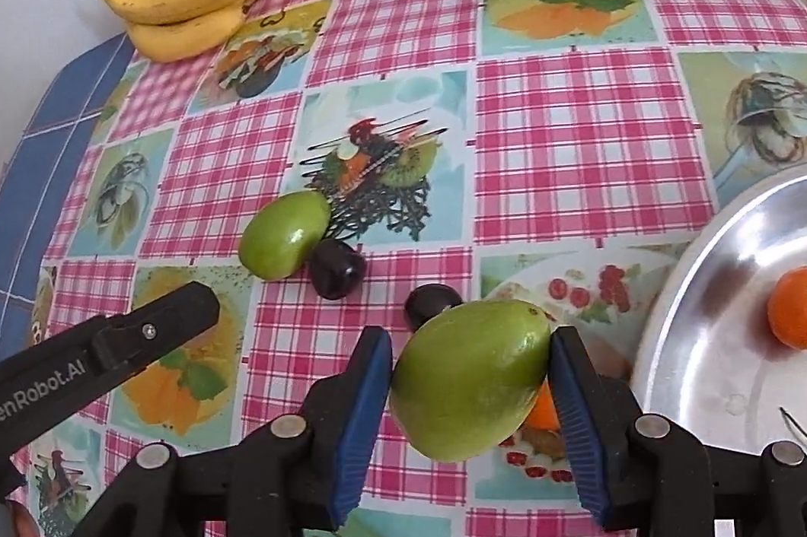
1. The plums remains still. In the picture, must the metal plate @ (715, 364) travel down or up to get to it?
Up
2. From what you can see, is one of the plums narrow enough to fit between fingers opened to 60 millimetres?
Yes
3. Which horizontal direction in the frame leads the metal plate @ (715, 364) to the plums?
Left
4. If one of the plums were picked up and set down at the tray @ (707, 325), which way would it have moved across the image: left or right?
Right
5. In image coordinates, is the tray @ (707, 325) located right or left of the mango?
Right
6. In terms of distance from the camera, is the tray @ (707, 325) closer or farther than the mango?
Farther
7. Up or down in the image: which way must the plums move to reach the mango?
Down
